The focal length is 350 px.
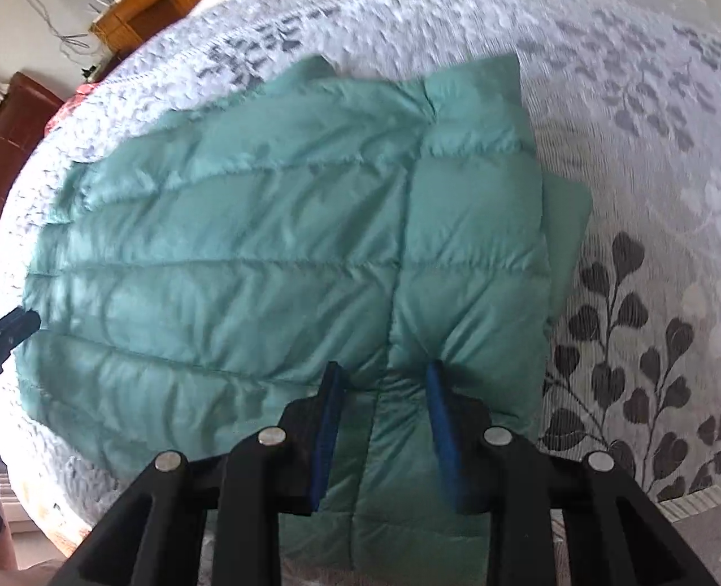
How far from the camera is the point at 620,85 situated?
0.613 feet

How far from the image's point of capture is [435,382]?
0.369ft

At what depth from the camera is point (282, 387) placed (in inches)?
5.82

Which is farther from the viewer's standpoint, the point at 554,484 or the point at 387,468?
the point at 387,468

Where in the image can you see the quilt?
(694, 200)

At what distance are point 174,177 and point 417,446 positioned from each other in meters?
0.210

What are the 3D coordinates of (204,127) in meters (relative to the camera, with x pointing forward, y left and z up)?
(0.203, 0.109, 0.113)

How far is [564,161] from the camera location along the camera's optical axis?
0.612 ft

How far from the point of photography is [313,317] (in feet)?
0.480

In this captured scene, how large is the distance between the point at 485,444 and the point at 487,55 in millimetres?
293

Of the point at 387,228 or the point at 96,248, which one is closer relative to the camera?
the point at 387,228

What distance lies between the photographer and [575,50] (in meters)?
0.207

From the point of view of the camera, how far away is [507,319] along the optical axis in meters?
0.124

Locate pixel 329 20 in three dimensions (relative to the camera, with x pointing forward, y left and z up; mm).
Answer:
(297, 41, 302)

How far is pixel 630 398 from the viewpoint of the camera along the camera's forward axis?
0.464 feet

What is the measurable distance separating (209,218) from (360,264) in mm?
90

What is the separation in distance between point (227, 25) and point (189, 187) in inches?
14.87

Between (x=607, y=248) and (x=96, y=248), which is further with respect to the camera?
(x=96, y=248)
